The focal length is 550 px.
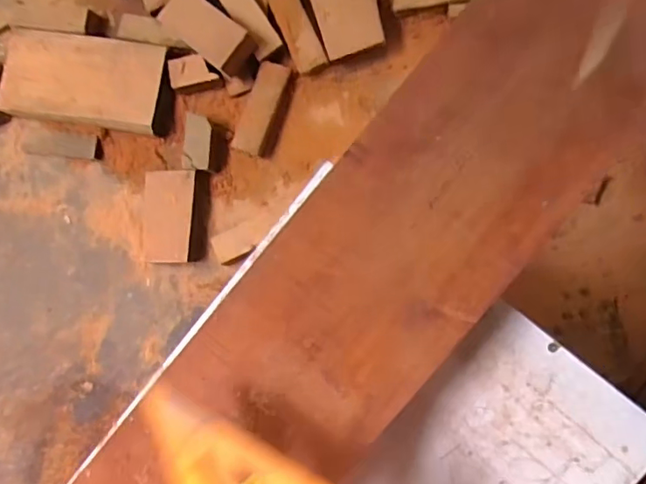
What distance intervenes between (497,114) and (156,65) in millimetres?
815

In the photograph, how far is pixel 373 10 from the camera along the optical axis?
1014 mm

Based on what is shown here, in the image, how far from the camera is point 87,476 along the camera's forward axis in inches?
20.72

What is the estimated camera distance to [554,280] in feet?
3.314

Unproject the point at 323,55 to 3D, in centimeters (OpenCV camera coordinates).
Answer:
(0.0, -35.7, 106.0)

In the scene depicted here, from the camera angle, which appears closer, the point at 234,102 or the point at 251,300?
the point at 251,300

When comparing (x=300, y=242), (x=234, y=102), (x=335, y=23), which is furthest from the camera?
(x=234, y=102)

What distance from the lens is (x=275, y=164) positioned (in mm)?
1107

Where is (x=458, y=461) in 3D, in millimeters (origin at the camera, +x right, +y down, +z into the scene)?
(126, 205, 516)

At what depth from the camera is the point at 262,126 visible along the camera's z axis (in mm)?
1087

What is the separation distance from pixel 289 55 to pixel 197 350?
0.738 meters

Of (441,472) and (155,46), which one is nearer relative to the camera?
(441,472)

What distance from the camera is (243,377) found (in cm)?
50.0

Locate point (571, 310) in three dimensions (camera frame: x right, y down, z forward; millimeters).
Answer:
(449, 124, 1006)

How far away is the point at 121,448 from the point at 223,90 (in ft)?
2.574

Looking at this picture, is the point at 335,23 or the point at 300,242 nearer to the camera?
the point at 300,242

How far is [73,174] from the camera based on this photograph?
1166 mm

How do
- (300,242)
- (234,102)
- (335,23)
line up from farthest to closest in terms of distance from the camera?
(234,102), (335,23), (300,242)

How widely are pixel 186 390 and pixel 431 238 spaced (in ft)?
0.845

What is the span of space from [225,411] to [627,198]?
0.836 meters

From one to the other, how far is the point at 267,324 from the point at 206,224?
25.75 inches

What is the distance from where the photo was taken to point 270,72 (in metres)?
1.083

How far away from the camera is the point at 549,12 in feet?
1.507
